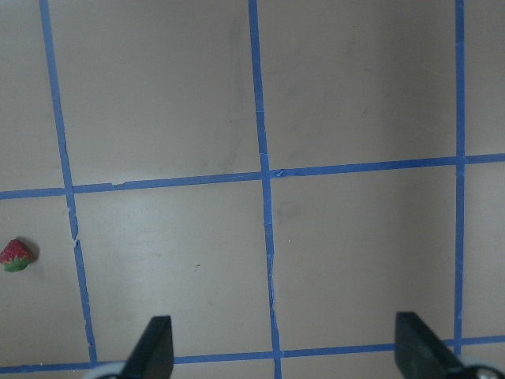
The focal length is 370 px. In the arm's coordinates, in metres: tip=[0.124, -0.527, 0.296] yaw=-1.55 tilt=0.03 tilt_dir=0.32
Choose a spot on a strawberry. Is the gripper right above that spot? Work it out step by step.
Strawberry: at (14, 257)
Where the gripper would land: (267, 218)
Gap right in the image ≈ -0.306 m
Gap up in the image ≈ -0.038 m
Image right, in the arm's axes = (cos(yaw), sin(yaw)) = (cos(-1.55), sin(-1.55)) = (0.021, -1.000)
Image up, in the arm's axes = (-sin(yaw), cos(yaw)) = (1.000, 0.021)
Move = gap right × image right + gap up × image up = -0.306 × (0.021, -1.000) + (-0.038) × (1.000, 0.021) = (-0.044, 0.305) m
Target = tip + move = (0.124, -0.527) + (-0.044, 0.305) = (0.080, -0.222) m
Length of the move = √((-0.044)² + 0.305²) = 0.308 m
Lined up (within 0.02 m)? 0.308 ≥ 0.02, so no
